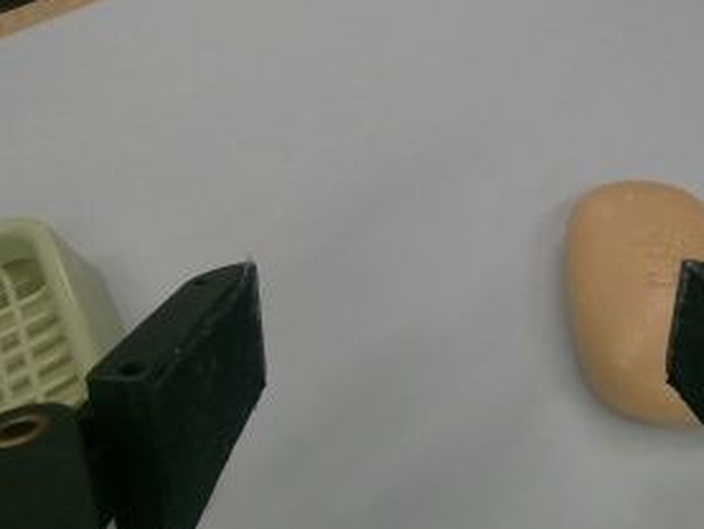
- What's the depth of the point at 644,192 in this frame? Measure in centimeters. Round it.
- Roughly 19 cm.
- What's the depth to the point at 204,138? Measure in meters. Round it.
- Roughly 0.27 m.
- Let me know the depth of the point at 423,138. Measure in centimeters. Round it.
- Roughly 25 cm.
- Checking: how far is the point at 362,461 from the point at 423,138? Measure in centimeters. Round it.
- Roughly 14 cm.
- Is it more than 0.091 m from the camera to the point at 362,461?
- Yes.
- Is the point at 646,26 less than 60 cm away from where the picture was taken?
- Yes.
